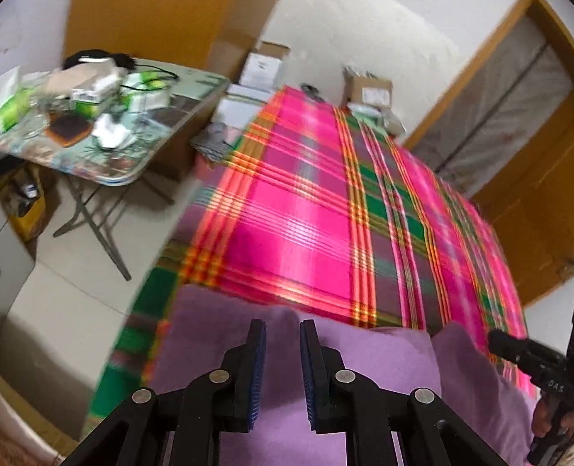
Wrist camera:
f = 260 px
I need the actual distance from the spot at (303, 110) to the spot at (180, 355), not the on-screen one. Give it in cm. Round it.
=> It's about 45 cm.
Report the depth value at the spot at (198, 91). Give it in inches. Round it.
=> The spot at (198, 91) sits about 24 in away.
